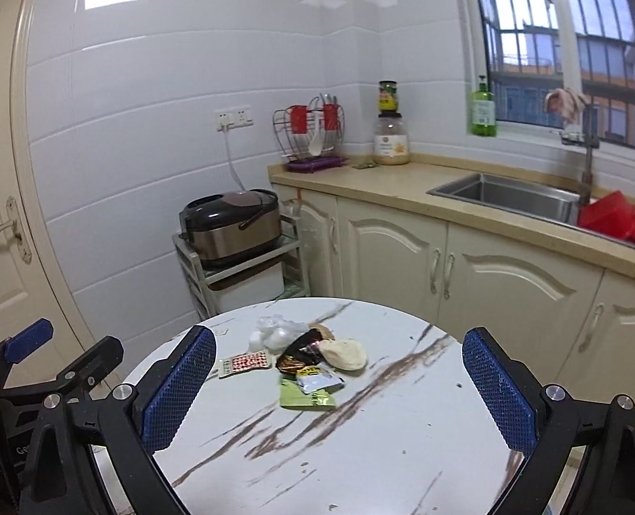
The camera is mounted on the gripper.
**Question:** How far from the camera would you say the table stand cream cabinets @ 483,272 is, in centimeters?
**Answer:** 65.6 cm

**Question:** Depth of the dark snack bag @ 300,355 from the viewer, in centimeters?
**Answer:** 39.1 cm

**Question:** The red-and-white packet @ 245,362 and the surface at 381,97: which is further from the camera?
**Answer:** the surface at 381,97

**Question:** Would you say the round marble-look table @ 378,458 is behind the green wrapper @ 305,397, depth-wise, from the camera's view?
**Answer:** no

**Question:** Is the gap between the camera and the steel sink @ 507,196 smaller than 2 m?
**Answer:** yes

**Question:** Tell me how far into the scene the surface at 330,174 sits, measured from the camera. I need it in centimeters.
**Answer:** 114.7 cm

